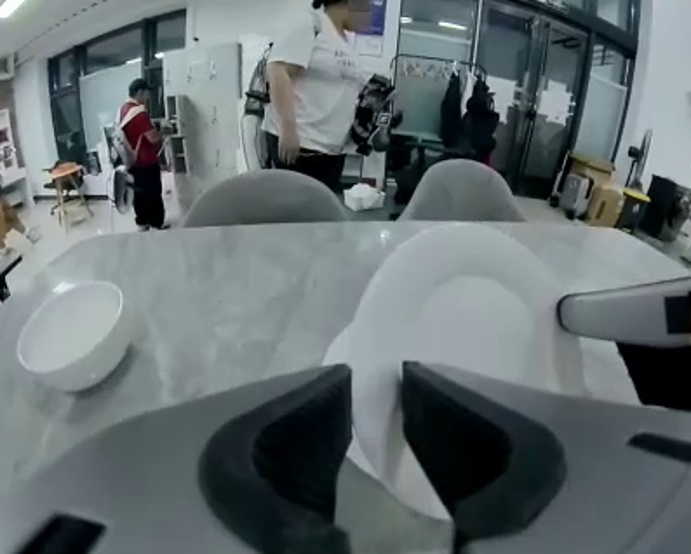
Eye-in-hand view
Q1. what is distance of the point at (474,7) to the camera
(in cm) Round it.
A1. 183 cm

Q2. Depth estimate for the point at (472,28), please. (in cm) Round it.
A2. 199 cm

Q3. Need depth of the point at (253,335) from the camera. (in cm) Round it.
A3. 23 cm

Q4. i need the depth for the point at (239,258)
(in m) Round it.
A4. 0.33 m

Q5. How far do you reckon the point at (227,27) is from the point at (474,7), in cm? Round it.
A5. 284 cm

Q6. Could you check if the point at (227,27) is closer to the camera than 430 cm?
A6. yes

